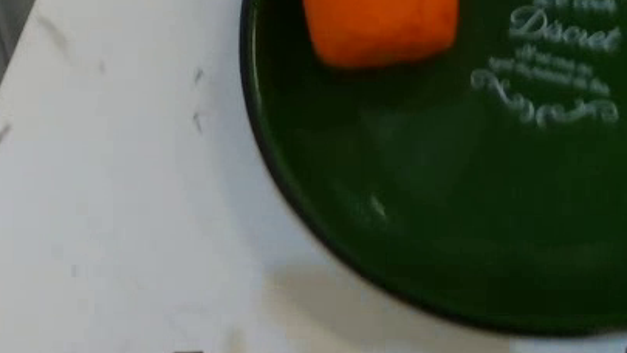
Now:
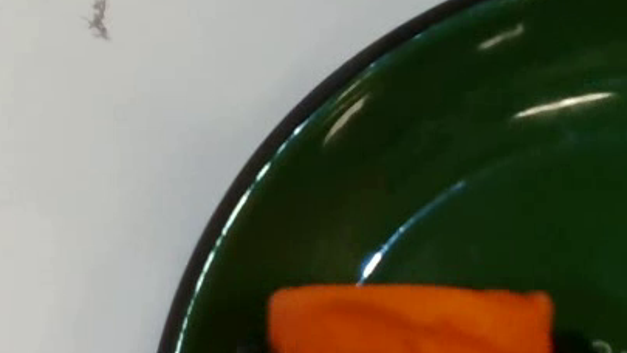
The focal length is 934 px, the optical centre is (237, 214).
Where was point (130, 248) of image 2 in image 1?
out of view
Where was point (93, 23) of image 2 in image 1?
out of view
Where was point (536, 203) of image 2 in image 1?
out of view
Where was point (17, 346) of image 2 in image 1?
out of view
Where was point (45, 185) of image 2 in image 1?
out of view
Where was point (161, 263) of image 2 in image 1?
out of view
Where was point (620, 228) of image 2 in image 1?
out of view
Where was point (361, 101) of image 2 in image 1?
out of view
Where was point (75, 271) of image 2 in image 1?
out of view
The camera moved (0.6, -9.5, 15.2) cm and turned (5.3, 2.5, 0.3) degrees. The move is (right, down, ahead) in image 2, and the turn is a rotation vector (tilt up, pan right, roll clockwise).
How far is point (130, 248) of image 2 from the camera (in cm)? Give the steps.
Same point in image 1: out of view, so can't triangulate
Estimated depth ≈ 26.6 cm
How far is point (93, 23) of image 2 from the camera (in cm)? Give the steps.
Same point in image 1: out of view, so can't triangulate
Estimated depth ≈ 28.5 cm
